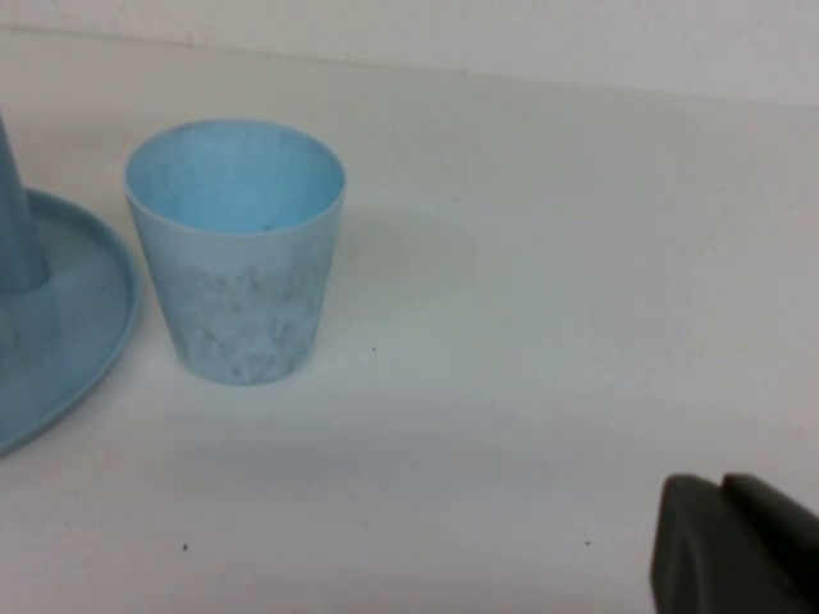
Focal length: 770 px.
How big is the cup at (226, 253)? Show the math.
Actual span ≈ 10.5 cm
Edge pixels: (212, 380), (241, 120)
Span in the image = √((241 − 212)² + (380 − 120)²) = 262 px
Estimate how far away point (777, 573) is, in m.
0.09
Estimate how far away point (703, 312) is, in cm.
39.9
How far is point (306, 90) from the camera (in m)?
0.53
